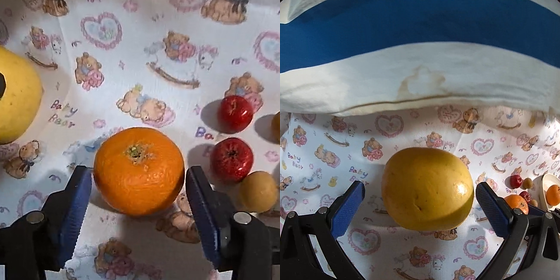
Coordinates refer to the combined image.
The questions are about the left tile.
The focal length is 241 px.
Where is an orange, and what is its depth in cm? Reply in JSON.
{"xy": [138, 170], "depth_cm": 11.1}
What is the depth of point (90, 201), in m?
0.144
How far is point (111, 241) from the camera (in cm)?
12.3
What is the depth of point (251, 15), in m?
0.129
